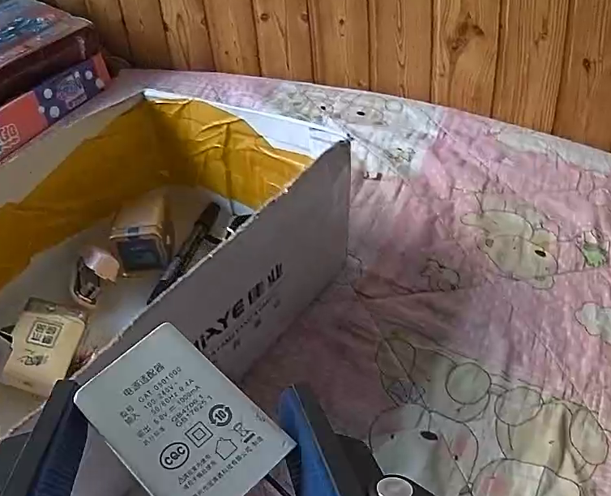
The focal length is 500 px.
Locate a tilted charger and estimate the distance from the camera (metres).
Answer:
(182,436), 0.097 metres

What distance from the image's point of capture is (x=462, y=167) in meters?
0.534

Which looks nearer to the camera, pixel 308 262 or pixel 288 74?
pixel 308 262

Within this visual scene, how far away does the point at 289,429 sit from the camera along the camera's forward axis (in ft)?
0.354

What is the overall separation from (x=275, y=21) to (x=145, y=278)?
0.469 meters

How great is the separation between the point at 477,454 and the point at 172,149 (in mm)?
379

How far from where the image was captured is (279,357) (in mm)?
351

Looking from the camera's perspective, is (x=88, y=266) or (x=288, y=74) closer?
(x=88, y=266)

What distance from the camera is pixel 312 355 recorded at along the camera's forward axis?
354mm

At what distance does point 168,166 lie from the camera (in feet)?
1.601

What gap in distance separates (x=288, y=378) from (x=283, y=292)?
0.060m

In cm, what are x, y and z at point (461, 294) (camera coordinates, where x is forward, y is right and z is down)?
(40.0, 13.1, 3.7)

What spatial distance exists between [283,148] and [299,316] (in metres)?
0.132

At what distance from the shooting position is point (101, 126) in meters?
0.421

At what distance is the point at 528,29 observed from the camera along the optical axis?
0.551m

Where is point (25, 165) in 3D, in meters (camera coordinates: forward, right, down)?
(0.370, -0.233, -0.073)

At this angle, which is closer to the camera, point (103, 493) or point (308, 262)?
point (103, 493)

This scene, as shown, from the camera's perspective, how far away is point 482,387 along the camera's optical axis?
13.00 inches
